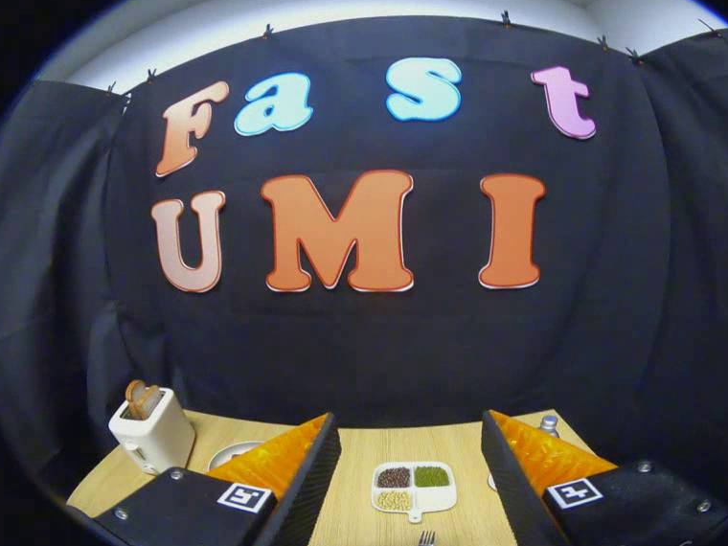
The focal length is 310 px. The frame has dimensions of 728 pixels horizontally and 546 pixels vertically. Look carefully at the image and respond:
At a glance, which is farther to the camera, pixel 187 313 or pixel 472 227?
pixel 187 313

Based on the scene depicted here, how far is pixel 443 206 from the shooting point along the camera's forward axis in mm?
671

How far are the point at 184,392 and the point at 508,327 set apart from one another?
1075mm

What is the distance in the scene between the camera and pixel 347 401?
0.789 meters

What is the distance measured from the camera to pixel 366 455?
576 mm

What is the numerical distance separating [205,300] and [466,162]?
785mm

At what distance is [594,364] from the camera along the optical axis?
667mm

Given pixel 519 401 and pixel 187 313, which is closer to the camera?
pixel 519 401

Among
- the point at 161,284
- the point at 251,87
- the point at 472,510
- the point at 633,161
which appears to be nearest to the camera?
the point at 472,510

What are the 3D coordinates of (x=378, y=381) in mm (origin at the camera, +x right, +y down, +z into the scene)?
(32, 321, 765)

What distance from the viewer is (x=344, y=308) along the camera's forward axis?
29.33 inches

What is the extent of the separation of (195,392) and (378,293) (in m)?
0.757

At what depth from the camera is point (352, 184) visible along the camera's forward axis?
690mm

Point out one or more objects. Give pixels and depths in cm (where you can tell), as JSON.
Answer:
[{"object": "white divided dish", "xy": [414, 489], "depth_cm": 43.4}, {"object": "white plate", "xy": [230, 453]}, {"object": "white toaster", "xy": [151, 430]}, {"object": "wooden table", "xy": [353, 526]}]

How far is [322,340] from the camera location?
0.768 metres

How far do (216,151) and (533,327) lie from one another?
3.213 ft

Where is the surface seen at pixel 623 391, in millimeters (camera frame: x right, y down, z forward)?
(785, 416, 652)

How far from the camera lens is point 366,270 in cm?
72.0
